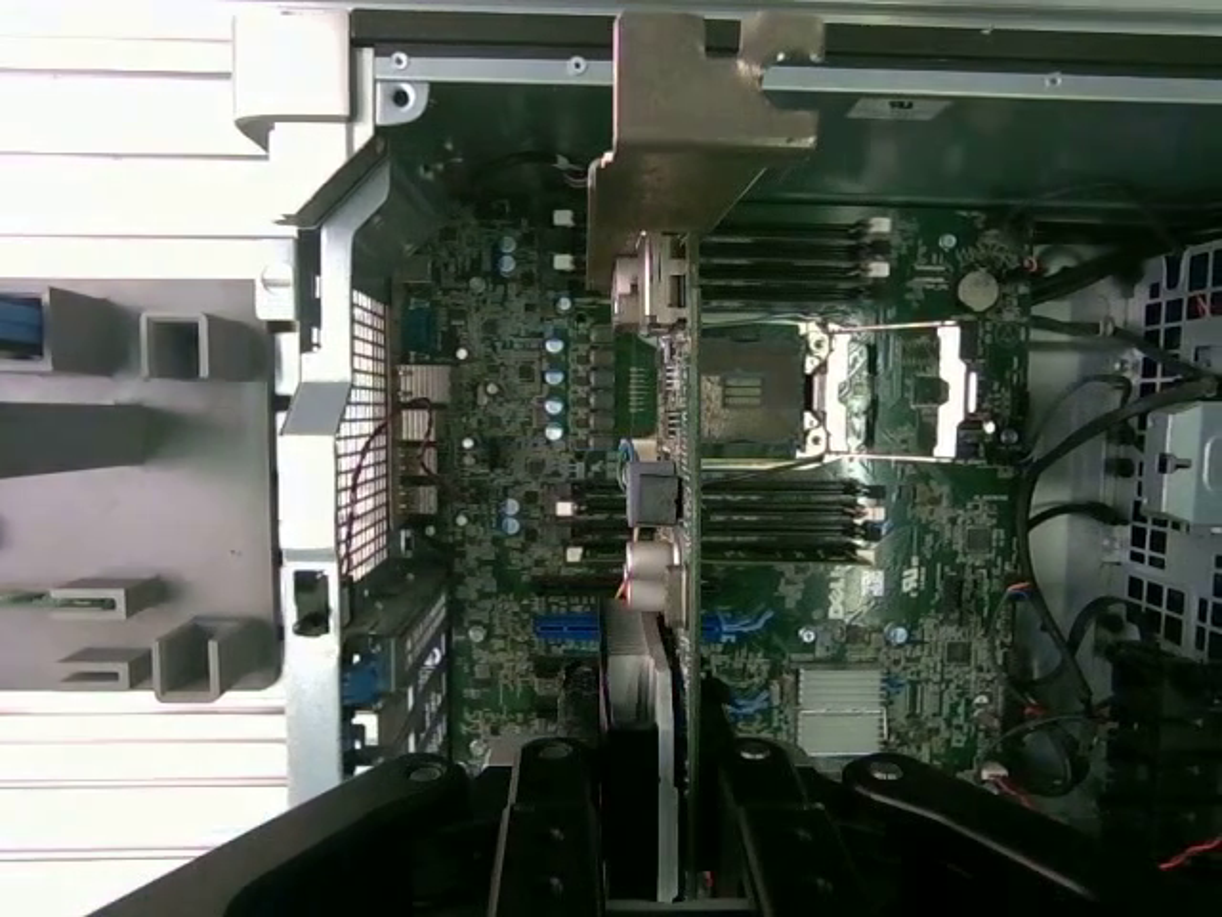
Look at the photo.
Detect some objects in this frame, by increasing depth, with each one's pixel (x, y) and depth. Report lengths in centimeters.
blue plastic part: [361, 682]; 25.1 cm
gray rectangular block: [35, 438]; 29.5 cm
black cable: [1194, 390]; 30.0 cm
gray rectangular block: [205, 346]; 33.3 cm
black cable: [1129, 195]; 33.4 cm
gray rectangular block: [79, 333]; 34.7 cm
black cable: [1177, 365]; 35.1 cm
gray rectangular block: [100, 598]; 35.7 cm
black cable: [1096, 608]; 35.8 cm
gray rectangular block: [100, 669]; 35.8 cm
gray rectangular block: [197, 661]; 36.2 cm
green computer motherboard: [862, 375]; 36.5 cm
black cable: [1077, 765]; 36.8 cm
blue plastic part: [569, 627]; 37.1 cm
blue plastic part: [755, 705]; 37.2 cm
black cable: [1064, 283]; 37.6 cm
black cable: [1100, 512]; 38.2 cm

